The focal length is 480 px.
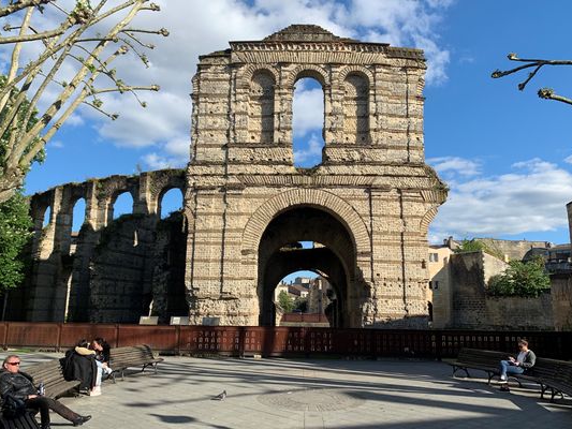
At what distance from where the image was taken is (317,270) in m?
23.5

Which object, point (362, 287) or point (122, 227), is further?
point (122, 227)

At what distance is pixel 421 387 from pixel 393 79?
11.2 m

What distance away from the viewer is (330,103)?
53.4 feet

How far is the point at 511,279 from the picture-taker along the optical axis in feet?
102

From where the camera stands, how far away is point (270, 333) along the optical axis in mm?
13639

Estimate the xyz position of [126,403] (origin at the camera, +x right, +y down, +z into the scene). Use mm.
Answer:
(-2366, 2802, 7034)

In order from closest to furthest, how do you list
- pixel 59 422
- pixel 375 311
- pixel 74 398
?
pixel 59 422 < pixel 74 398 < pixel 375 311

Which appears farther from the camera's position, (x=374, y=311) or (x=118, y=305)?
(x=118, y=305)

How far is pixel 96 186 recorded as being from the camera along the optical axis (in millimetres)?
23978

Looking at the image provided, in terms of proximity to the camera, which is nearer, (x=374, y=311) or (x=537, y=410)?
(x=537, y=410)

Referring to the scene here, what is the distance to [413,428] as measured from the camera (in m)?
5.79

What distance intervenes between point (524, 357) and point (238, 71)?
1245cm

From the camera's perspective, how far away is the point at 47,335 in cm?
1384

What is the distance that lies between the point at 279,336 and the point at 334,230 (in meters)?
6.18

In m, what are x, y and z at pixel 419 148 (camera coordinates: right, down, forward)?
(4.49, -2.23, 16.10)

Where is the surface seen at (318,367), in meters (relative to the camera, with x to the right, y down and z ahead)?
(0.79, 3.74, 11.67)

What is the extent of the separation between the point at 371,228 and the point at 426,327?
137 inches

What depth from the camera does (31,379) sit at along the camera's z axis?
560 cm

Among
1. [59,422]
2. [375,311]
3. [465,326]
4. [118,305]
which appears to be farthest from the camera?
[465,326]

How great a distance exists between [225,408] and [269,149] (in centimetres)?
1053

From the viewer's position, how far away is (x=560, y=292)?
17.6 meters

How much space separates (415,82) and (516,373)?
36.0 feet
